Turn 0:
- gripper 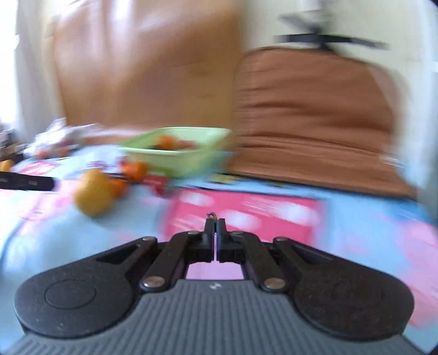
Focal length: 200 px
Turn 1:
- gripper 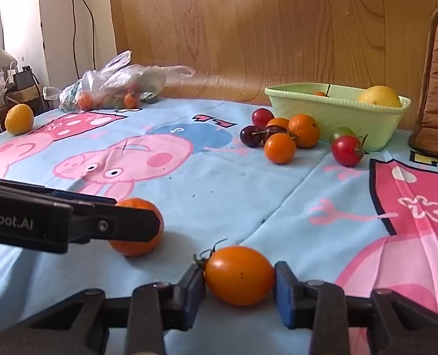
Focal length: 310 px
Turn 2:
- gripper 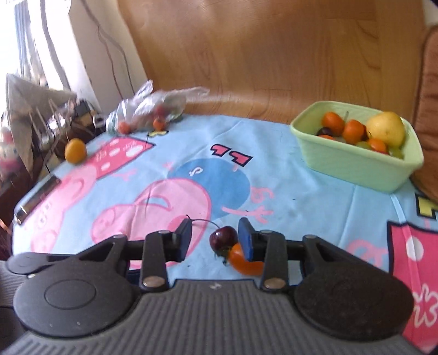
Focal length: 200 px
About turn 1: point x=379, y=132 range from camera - 30.1 centimetres.
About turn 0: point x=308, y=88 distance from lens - 34.1 centimetres.
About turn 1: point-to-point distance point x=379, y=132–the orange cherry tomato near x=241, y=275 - 25.3 centimetres.
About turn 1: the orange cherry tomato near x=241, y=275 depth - 12.8 centimetres.
